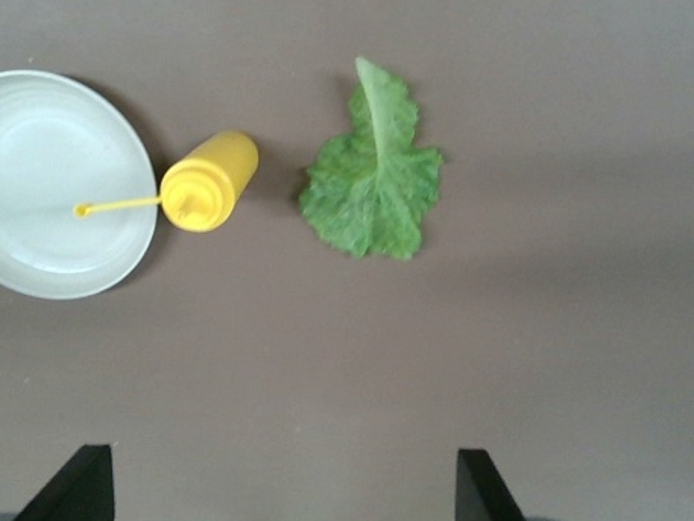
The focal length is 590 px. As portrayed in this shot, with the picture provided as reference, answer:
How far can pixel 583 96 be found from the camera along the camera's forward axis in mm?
482

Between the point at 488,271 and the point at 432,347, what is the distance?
91mm

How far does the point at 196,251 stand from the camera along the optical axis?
53.2 centimetres

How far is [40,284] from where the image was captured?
52.6 centimetres

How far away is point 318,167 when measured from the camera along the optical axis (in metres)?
0.496

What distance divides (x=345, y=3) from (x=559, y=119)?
19.9 centimetres

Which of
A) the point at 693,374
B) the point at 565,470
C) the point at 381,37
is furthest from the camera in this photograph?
the point at 565,470

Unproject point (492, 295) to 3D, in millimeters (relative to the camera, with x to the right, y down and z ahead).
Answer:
(133, 32, 544)

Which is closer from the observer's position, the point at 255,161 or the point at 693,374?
the point at 255,161

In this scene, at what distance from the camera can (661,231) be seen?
521 millimetres

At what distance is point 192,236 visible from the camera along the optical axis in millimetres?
527

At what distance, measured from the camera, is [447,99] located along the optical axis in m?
0.485

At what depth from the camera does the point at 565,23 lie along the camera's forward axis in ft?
1.518

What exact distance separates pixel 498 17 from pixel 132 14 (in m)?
0.292

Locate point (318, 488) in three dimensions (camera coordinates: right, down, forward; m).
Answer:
(-0.031, 0.240, 0.623)

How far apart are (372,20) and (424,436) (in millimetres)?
397

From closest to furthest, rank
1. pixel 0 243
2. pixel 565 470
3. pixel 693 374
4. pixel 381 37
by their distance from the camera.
pixel 381 37, pixel 0 243, pixel 693 374, pixel 565 470

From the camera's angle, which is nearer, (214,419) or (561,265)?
(561,265)

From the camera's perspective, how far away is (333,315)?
55.3cm

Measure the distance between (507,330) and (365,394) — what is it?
15.1 centimetres

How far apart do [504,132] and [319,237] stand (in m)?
0.182

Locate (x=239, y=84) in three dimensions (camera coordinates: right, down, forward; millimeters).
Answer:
(-90, -146, 481)

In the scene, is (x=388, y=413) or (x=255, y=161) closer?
(x=255, y=161)
